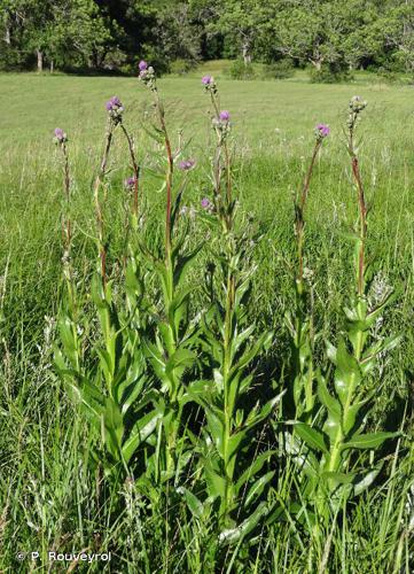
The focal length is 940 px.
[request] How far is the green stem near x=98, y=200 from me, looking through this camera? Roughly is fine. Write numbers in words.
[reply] Eight feet.
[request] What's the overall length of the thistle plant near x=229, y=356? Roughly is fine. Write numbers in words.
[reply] Four feet.
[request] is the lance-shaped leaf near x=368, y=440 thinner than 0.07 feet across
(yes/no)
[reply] No.
